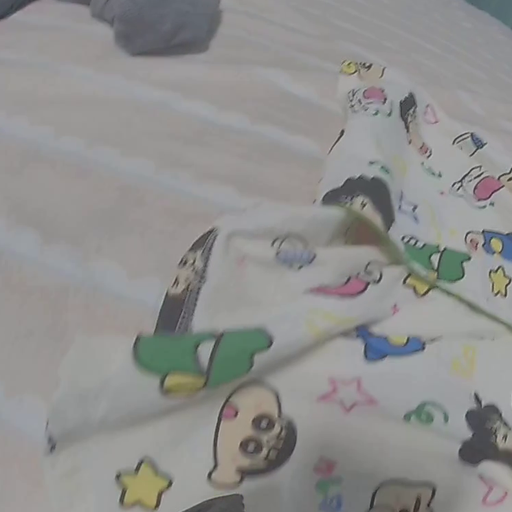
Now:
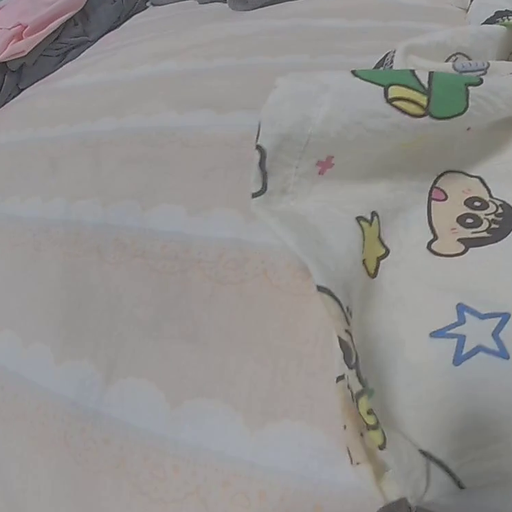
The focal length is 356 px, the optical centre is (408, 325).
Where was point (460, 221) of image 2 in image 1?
[242, 447]
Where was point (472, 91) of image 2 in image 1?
[258, 357]
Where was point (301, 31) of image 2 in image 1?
[163, 117]
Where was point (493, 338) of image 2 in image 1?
out of view
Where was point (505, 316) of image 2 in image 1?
out of view
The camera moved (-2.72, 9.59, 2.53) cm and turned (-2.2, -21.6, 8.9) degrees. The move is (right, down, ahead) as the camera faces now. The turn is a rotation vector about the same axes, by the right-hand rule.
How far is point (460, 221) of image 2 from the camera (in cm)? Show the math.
Match in image 1: (242, 447)
Lens distortion: too large to triangulate
Depth by eye: about 13.6 cm
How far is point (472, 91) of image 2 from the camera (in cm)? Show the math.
Match in image 1: (258, 357)
Lens distortion: too large to triangulate
Depth by eye: about 11.8 cm
